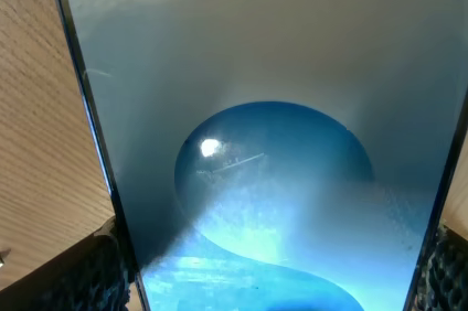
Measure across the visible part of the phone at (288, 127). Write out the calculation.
True size ≈ 7.5 cm
Edge pixels: (91, 127), (466, 127)
Apparent size = 466 - 91 = 375 px
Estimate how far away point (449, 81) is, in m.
0.066
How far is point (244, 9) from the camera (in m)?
0.061
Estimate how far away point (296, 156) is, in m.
0.074
